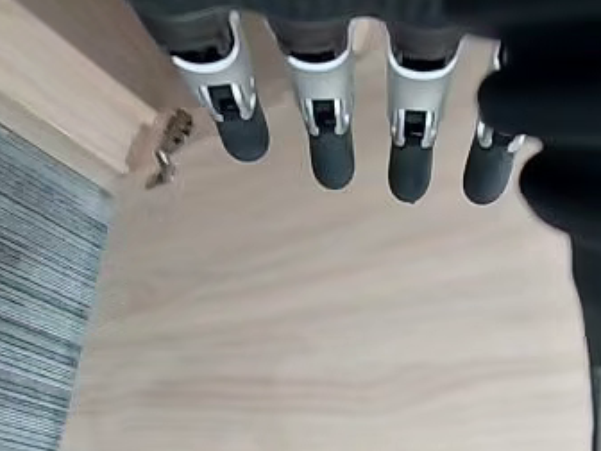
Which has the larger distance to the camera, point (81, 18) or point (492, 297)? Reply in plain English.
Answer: Checking point (81, 18) against point (492, 297), the farther from the camera turns out to be point (81, 18).
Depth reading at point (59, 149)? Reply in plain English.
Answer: The distance from the camera to point (59, 149) is 76.1 cm.
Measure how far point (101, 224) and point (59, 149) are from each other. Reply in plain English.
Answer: The distance from point (101, 224) to point (59, 149) is 10.3 cm.
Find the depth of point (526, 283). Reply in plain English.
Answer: Point (526, 283) sits 32.8 cm from the camera.
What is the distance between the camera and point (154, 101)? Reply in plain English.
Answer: The distance between the lens and point (154, 101) is 83.1 cm.
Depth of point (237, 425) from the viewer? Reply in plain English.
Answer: Point (237, 425) lies at roughly 45.4 cm from the camera.
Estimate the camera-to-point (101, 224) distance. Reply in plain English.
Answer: The estimated depth of point (101, 224) from the camera is 80.5 cm.
